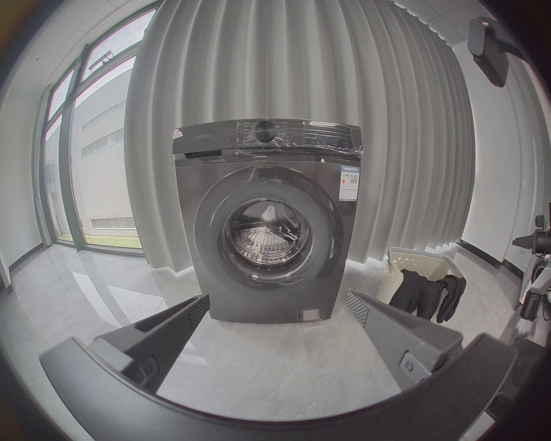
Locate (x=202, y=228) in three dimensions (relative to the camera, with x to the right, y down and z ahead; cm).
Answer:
(-22.3, 2.4, 43.2)

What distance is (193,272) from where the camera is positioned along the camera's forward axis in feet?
3.308

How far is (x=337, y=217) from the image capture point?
1.367 feet

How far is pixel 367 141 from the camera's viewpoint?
81.7cm

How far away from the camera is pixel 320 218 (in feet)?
1.403

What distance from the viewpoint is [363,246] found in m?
1.022

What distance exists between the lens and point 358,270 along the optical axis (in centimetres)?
101.5

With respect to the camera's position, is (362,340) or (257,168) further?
(362,340)

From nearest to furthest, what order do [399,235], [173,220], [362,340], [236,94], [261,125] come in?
[261,125]
[362,340]
[236,94]
[173,220]
[399,235]

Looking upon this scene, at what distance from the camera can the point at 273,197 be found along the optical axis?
0.419 m

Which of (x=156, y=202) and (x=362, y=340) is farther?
(x=156, y=202)

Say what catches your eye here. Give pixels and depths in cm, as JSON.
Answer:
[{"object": "washing machine", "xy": [267, 218], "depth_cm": 51.8}]

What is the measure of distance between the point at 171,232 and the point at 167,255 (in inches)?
8.10

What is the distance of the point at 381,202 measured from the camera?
3.130 feet

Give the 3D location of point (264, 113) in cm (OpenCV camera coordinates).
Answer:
(-6.0, -61.6, 74.8)

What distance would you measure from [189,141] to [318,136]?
1.237 feet

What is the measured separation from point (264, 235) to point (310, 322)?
1.665ft

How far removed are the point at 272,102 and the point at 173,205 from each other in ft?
2.933
